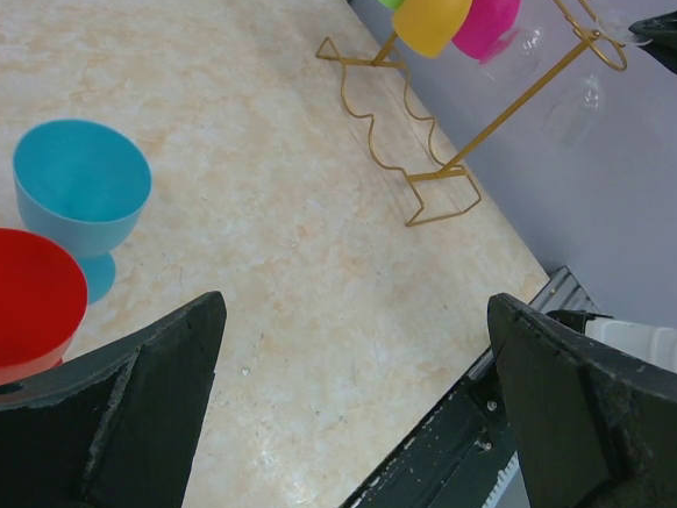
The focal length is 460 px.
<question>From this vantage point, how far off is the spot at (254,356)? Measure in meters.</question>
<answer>Somewhere near 0.483 meters.</answer>
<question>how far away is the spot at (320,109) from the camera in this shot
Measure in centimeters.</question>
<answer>I'd say 71.5 centimeters.</answer>
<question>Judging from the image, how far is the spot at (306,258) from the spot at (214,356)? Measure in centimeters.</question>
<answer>About 43.0 centimeters, straight-line.</answer>
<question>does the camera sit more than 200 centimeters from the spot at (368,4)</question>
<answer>nope</answer>
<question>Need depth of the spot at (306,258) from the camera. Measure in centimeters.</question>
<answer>57.2 centimeters.</answer>
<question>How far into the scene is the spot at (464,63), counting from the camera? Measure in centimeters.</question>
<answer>Around 86.3 centimeters.</answer>
